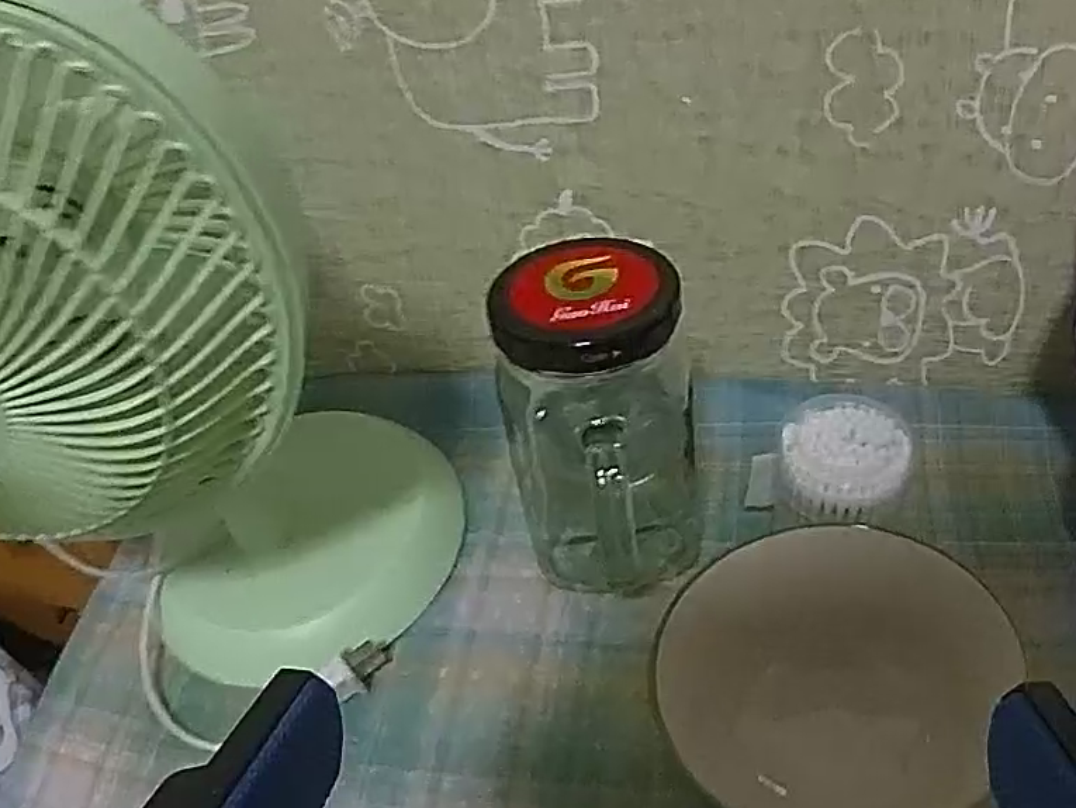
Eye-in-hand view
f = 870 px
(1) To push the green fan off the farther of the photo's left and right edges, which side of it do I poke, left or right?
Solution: left
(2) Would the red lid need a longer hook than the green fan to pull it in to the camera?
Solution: yes
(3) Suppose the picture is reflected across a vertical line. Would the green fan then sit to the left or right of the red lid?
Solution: right
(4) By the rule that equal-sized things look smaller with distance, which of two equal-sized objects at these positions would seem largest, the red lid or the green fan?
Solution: the green fan
